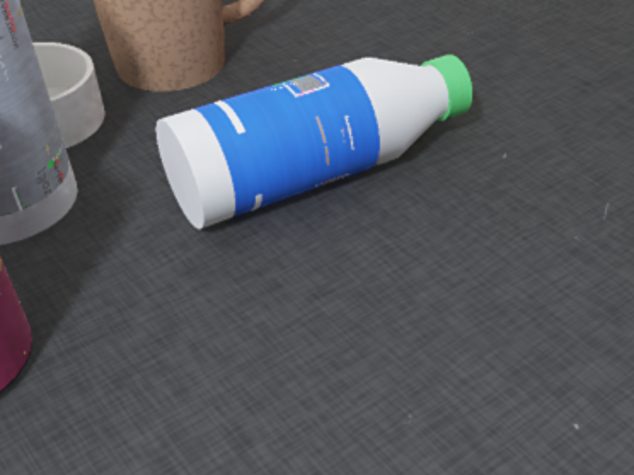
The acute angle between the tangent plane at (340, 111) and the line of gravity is 46 degrees.
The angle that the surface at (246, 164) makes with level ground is 65 degrees.
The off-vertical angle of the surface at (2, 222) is 1 degree.
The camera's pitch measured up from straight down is 51 degrees.
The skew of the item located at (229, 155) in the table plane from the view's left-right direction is 29 degrees.
